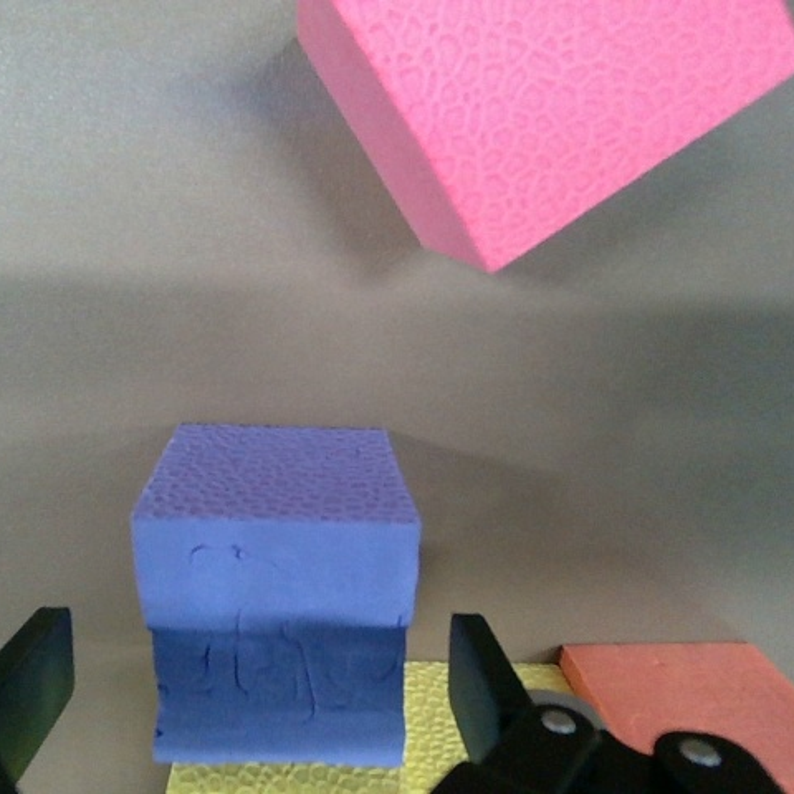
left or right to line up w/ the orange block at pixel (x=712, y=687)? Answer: right
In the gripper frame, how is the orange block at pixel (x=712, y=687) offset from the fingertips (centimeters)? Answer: 13.2cm to the right, 2.4cm down, 2.3cm forward
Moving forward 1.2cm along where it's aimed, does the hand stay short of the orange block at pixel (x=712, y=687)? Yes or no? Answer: yes
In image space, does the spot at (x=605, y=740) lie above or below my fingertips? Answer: below
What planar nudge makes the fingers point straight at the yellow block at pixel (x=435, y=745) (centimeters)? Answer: 4.7cm to the right, 3.3cm down
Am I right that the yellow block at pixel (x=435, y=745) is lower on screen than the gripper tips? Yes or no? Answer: yes
